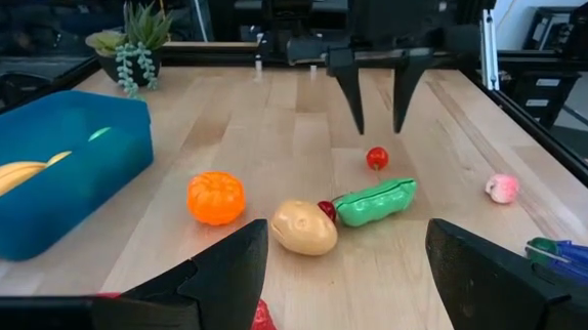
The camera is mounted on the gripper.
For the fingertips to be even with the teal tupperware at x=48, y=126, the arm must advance 274mm.
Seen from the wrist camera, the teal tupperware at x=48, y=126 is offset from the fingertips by 312mm to the left.
